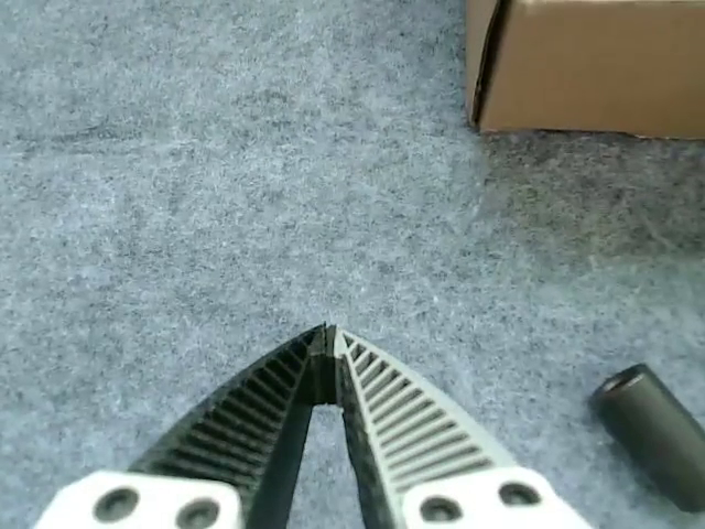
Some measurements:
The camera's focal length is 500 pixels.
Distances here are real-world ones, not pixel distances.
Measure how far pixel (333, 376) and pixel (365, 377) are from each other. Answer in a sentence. They're about 15 millimeters apart.
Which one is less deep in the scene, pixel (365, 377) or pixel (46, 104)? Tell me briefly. Going with pixel (365, 377).
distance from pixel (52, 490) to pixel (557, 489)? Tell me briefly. Estimated: 140 millimeters.
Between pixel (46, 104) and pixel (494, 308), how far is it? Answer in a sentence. My estimate is 164 millimeters.
